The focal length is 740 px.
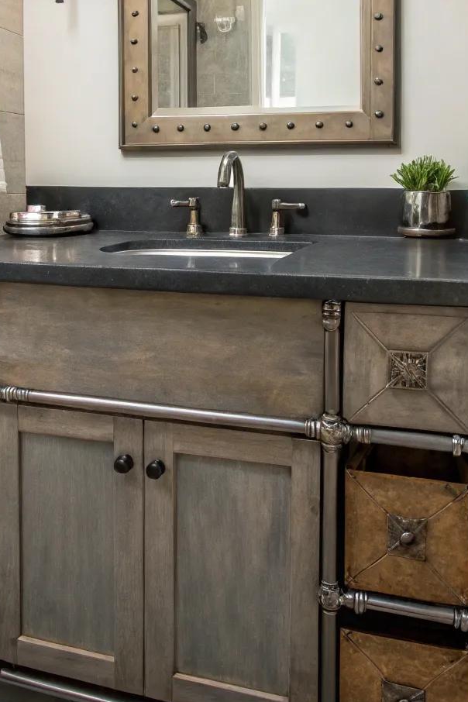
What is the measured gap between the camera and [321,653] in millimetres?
1279

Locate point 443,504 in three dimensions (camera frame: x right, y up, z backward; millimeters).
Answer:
(319, -233, -1190)

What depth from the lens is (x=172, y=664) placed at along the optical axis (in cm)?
137

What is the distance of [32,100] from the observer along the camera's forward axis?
2050mm

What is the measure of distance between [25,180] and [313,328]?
124cm

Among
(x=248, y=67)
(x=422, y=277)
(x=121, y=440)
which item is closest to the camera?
(x=422, y=277)

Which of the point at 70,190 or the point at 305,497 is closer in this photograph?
the point at 305,497

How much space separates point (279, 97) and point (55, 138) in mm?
664

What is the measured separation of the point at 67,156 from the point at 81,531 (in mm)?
1120

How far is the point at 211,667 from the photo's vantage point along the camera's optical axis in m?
1.35

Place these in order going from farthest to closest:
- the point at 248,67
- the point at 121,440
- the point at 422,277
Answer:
the point at 248,67, the point at 121,440, the point at 422,277

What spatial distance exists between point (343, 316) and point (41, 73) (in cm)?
134

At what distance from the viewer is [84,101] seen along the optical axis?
79.2 inches

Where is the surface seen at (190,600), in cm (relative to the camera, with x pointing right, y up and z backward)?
(-8, -43, -134)

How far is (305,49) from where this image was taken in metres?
1.79

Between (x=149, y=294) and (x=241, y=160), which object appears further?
(x=241, y=160)

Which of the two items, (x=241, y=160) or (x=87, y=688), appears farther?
(x=241, y=160)

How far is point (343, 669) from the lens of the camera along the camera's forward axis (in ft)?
4.19

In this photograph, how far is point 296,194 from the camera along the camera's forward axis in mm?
1865

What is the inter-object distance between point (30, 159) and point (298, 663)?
1.50 metres

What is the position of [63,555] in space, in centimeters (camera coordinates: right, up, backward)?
(-32, -38, -141)

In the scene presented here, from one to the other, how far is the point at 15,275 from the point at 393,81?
104 cm

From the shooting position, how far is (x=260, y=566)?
130 centimetres
